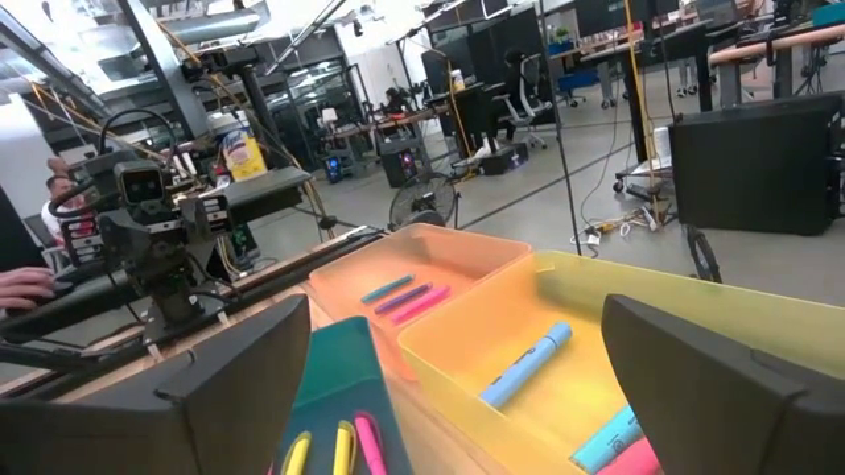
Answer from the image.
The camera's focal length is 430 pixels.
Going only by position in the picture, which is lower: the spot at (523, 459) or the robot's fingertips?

The spot at (523, 459)

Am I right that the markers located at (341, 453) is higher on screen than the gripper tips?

No

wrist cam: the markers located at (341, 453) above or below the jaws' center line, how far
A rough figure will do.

Down: 8 inches

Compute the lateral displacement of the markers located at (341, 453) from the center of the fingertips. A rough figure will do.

Left: 3 inches

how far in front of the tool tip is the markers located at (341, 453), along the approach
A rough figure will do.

About 6 inches

